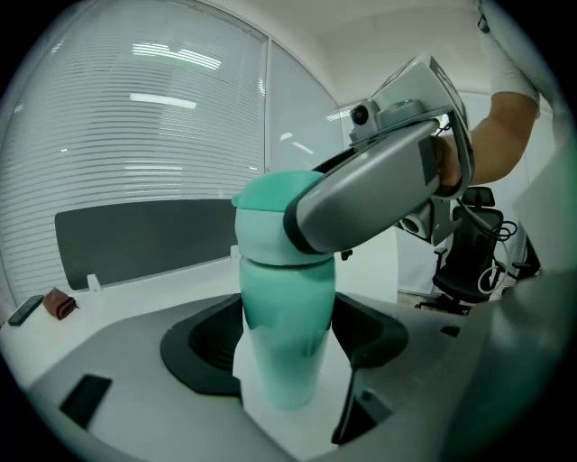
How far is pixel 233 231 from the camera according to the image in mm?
562

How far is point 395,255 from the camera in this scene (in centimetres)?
51.6

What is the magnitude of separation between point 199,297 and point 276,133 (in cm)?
86.8

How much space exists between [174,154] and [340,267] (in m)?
0.733

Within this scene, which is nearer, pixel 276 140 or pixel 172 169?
pixel 172 169

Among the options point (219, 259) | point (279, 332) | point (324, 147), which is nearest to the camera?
point (279, 332)

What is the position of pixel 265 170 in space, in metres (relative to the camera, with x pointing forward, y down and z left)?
(0.687, -0.315, 0.118)

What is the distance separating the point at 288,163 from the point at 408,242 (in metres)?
1.472

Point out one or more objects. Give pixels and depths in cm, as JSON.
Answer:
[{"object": "teal bottle", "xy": [281, 302], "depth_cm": 6.0}]

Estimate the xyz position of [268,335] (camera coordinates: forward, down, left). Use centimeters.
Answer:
(6.7, 6.1, 1.1)

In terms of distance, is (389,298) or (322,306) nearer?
(322,306)

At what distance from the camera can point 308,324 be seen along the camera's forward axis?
63mm

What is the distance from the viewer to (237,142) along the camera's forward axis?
555 mm

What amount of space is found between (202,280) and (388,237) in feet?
3.569

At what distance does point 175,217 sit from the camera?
0.383 metres

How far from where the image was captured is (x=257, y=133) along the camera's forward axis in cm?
62.4

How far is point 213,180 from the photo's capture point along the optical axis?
1.642 ft

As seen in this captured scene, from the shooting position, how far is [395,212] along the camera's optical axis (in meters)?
0.044
